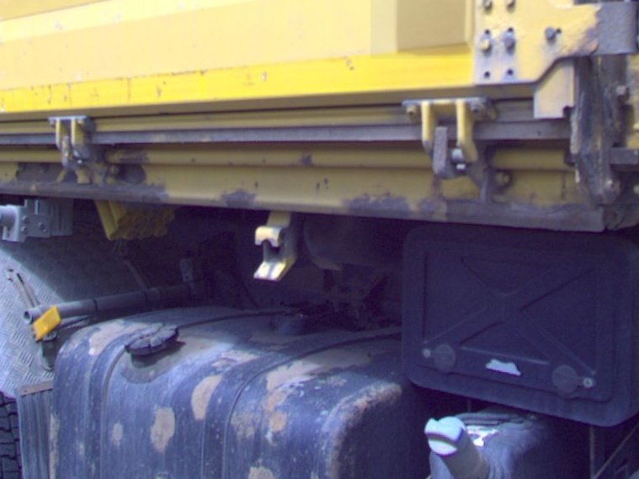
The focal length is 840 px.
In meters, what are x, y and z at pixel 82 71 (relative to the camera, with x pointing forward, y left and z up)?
(1.91, 0.55, 0.38)

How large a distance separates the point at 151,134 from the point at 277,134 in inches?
11.8

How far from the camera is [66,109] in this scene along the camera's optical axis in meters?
1.92

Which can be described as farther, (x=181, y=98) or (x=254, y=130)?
(x=254, y=130)

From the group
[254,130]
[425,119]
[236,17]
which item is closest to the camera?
[425,119]

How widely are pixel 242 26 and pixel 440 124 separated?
698 mm

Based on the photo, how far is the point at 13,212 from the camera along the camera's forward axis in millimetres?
2803

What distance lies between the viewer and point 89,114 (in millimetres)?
1779

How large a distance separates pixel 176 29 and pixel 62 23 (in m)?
0.28

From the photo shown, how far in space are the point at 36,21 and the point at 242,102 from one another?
455 mm

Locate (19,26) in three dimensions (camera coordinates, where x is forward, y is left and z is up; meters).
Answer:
(1.65, 0.60, 0.41)

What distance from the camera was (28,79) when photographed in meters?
1.92

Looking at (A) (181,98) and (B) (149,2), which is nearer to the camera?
(A) (181,98)

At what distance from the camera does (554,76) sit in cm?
113

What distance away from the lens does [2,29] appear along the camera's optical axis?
1.69 m

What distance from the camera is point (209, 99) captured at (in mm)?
1863

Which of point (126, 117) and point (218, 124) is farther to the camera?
point (126, 117)

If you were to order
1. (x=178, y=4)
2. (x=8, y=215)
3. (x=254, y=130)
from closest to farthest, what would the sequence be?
(x=254, y=130) → (x=178, y=4) → (x=8, y=215)

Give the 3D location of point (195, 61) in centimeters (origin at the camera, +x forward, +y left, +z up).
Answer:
(151, 23, 32)

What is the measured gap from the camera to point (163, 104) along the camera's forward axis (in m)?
1.60

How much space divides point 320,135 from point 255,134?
1.13 feet

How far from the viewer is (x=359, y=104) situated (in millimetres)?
1407

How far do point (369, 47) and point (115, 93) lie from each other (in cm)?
62
